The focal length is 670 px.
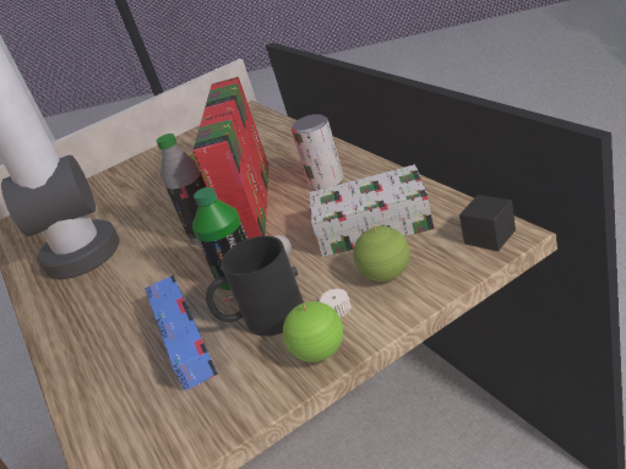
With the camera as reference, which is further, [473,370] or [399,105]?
[473,370]

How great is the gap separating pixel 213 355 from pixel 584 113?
2083 millimetres

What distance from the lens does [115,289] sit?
1.097 meters

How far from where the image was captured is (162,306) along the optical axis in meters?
0.945

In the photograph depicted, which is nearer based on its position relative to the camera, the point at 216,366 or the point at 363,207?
the point at 216,366

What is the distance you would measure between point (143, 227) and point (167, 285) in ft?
0.984

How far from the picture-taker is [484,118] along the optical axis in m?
1.061

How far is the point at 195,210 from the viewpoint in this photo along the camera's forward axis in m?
1.104

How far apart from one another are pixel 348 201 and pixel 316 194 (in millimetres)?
67

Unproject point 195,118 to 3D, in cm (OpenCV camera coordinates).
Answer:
(-28.4, -28.2, 161.2)

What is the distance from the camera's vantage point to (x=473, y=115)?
42.59 inches

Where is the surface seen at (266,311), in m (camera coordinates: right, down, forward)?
(-0.060, 0.100, 0.871)

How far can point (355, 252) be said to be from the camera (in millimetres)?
904

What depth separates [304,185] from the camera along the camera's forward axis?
122.0cm

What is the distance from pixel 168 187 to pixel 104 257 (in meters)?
0.195

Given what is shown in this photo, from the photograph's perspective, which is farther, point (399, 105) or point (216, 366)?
point (399, 105)

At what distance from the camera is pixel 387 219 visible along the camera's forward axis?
0.982 m

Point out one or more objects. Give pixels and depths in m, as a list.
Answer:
- gear (337, 301): 0.881 m
- block (488, 222): 0.889 m
- box (180, 333): 0.882 m
